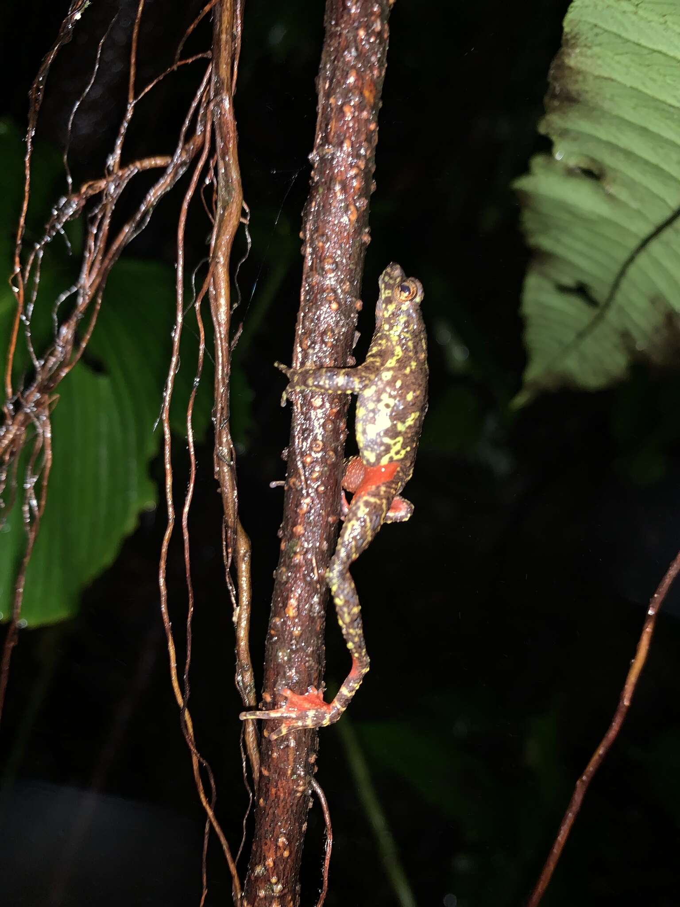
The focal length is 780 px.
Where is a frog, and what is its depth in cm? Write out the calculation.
Position in the image: (367, 473)
Edge pixels: (316, 726), (403, 273)
Apparent size = √((403 − 316)² + (726 − 273)²) = 461 px
True size ≈ 8.0 cm
Depth = focal length × true size ÷ apparent size = 780 × 8.0 ÷ 461 = 13.5 cm
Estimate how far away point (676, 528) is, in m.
0.14
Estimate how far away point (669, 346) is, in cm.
13.0
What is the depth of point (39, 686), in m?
0.18
